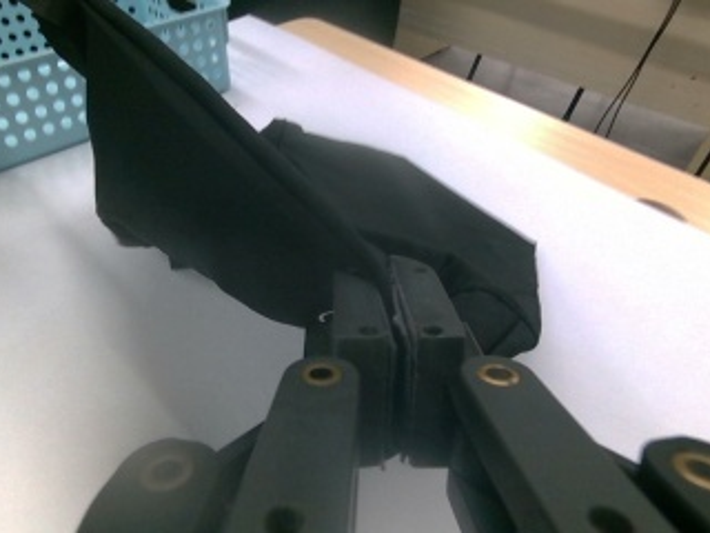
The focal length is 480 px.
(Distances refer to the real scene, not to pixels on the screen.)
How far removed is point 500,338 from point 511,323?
0.57 inches

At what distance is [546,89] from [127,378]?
1.825 metres

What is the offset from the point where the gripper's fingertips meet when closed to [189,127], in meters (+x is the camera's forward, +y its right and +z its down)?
(0.006, -0.046, -0.043)

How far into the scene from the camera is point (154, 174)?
143 millimetres

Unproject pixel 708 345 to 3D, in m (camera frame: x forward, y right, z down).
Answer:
(0.286, 0.205, 0.046)

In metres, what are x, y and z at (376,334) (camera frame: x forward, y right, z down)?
(0.080, 0.003, 0.011)

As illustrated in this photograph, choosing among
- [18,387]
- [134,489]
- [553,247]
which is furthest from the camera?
[553,247]

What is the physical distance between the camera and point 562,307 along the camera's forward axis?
0.303m

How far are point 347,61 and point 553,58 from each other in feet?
3.559

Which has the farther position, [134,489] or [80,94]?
[80,94]

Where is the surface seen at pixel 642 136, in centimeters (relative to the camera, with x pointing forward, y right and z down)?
(154.0, 90.0, -40.8)

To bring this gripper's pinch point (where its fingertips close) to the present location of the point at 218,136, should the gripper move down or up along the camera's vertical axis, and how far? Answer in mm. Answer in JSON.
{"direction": "up", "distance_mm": 40}

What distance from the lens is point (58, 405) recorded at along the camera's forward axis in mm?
246

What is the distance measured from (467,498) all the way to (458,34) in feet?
5.738

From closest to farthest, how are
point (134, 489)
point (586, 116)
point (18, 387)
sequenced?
point (134, 489), point (18, 387), point (586, 116)

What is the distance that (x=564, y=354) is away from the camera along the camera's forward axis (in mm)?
279

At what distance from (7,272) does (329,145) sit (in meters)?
0.258

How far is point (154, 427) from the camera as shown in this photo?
0.240 metres

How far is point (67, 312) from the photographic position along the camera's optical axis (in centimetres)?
28.8

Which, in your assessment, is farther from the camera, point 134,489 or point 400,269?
point 400,269

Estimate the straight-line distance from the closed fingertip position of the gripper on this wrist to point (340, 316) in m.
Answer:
0.027

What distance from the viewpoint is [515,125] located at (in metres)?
0.489

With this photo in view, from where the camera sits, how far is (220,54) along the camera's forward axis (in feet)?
1.513

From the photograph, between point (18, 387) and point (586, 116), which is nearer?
point (18, 387)

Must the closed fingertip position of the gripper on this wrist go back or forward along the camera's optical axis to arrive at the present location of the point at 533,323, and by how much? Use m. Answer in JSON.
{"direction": "forward", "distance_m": 0.173}

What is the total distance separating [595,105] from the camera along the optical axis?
167.7 centimetres
